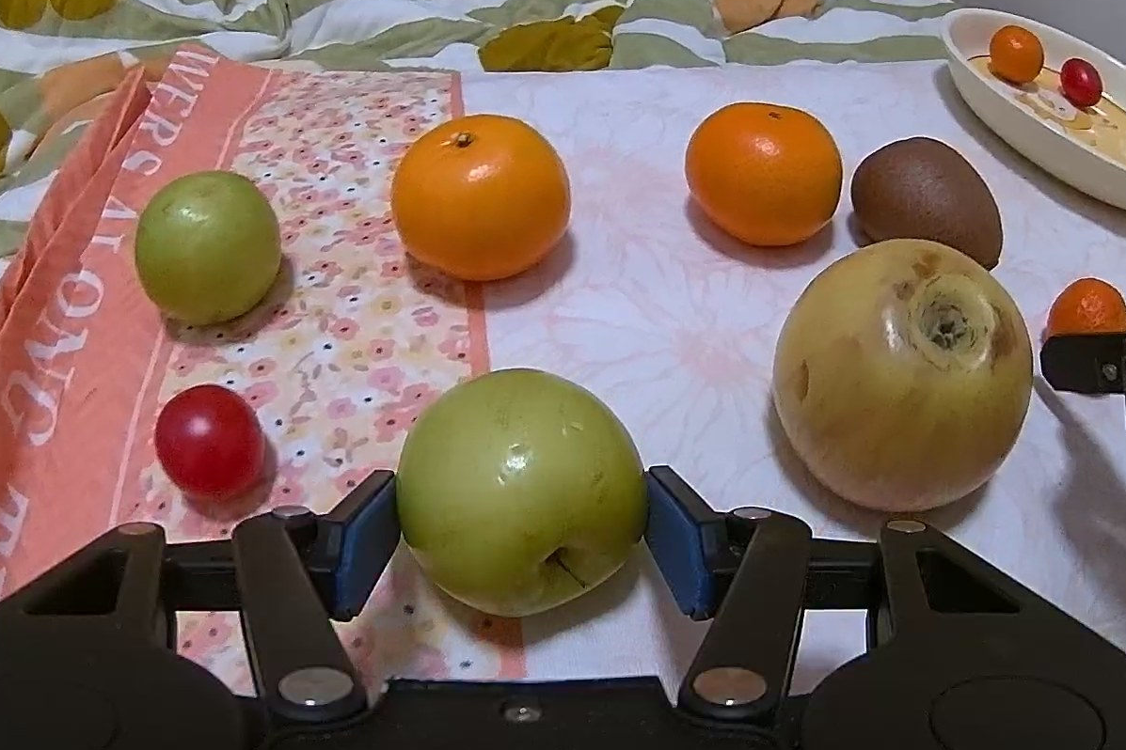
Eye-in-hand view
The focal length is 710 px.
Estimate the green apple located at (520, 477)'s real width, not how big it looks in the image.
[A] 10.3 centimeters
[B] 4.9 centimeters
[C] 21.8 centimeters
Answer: [B]
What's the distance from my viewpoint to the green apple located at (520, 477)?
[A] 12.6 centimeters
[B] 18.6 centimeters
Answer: [A]
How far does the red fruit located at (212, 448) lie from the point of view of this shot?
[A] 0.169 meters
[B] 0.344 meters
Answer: [A]
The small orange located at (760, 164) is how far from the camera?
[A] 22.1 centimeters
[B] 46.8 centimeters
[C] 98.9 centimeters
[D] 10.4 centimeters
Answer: [A]
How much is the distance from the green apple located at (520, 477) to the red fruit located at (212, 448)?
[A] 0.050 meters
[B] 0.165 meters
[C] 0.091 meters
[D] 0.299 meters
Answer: [C]
